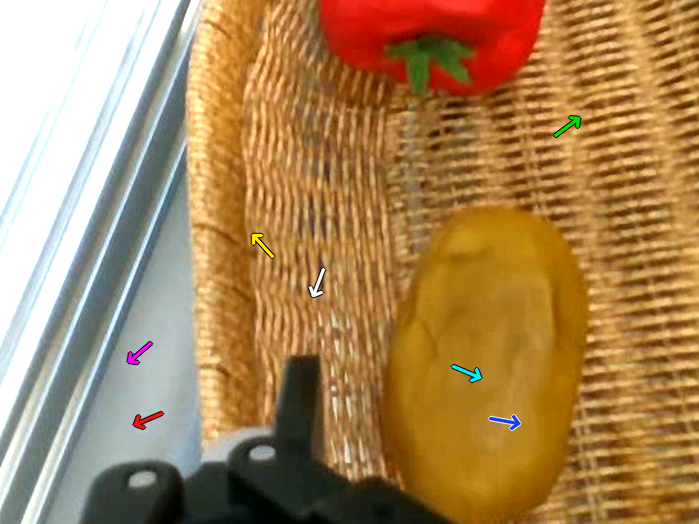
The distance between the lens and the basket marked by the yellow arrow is 299 millimetres.
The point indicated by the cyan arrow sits 247 millimetres from the camera.
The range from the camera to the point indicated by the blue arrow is 242 millimetres.
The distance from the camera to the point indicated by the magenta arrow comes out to 410 millimetres.
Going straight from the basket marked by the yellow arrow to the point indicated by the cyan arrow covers 92 millimetres.
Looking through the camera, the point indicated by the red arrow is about 400 millimetres away.
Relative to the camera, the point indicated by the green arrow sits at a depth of 321 millimetres.
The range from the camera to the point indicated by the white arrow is 313 millimetres.
